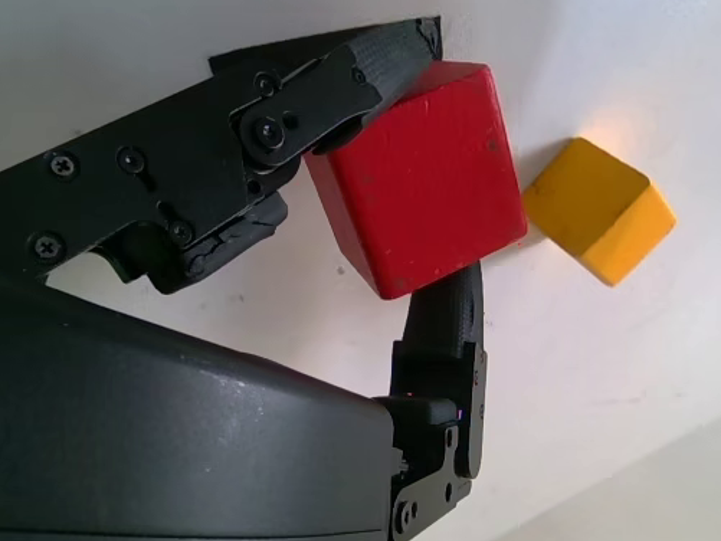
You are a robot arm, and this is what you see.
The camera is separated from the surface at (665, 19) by 0.253 m.
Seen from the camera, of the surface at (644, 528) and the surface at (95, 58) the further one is the surface at (644, 528).
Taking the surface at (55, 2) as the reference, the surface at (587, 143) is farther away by 0.127 m.
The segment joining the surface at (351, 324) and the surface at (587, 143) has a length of 0.143 m.
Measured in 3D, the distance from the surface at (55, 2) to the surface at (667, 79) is 0.268 m.
